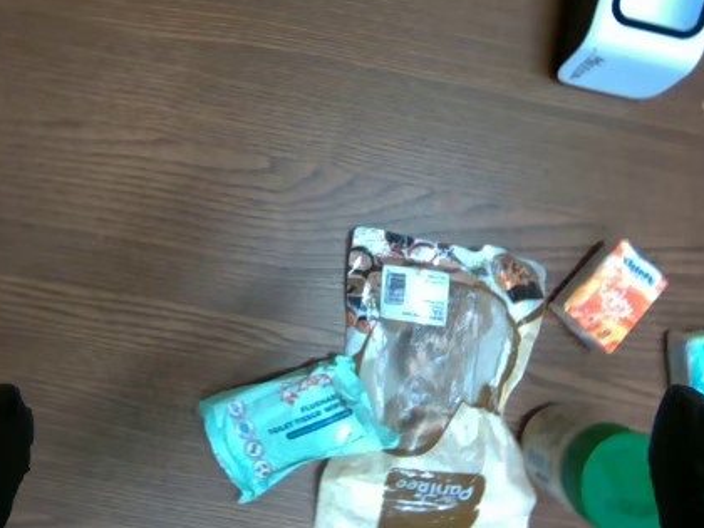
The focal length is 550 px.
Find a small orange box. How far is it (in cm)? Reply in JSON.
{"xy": [610, 294], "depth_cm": 40.7}
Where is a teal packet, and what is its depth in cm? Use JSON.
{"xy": [297, 419], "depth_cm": 37.3}
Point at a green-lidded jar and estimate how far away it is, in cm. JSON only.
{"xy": [584, 451], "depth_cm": 34.2}
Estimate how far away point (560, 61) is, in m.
0.45
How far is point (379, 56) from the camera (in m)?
0.44
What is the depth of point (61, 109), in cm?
41.5
